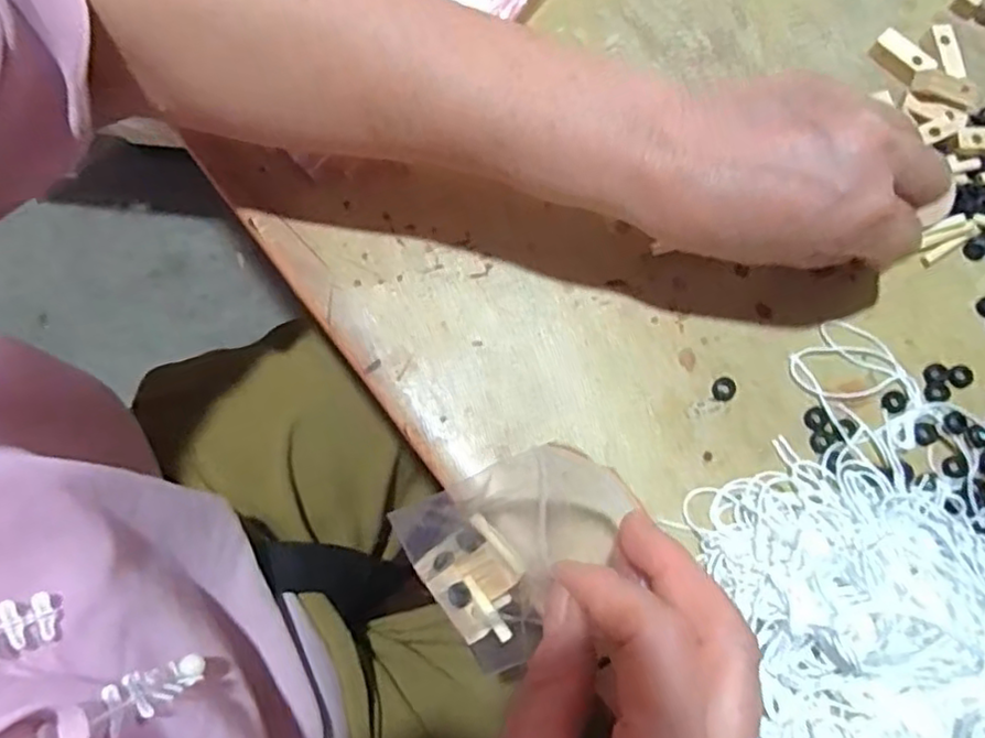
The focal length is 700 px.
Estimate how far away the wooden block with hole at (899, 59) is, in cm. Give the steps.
Endpoints: (884, 30), (933, 70)
True span ≈ 3.1 cm
Span in pixels = √((933 − 884)² + (70 − 30)²) = 63 px
Distance from the camera = focal length × true span / span in pixels = 700 × 3.1 / 63 = 34.4 cm
